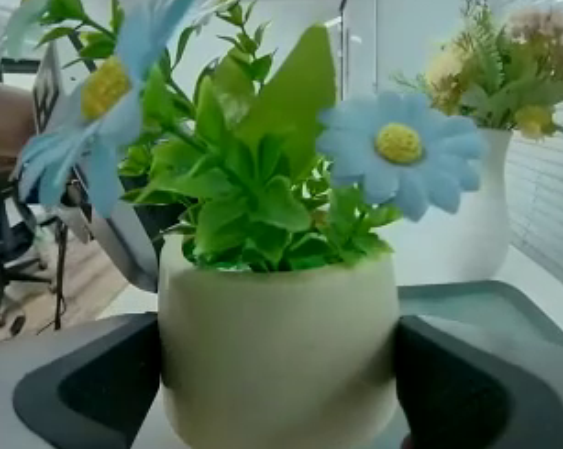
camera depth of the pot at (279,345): 83 mm
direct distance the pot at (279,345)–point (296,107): 73 mm
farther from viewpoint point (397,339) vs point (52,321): Point (52,321)
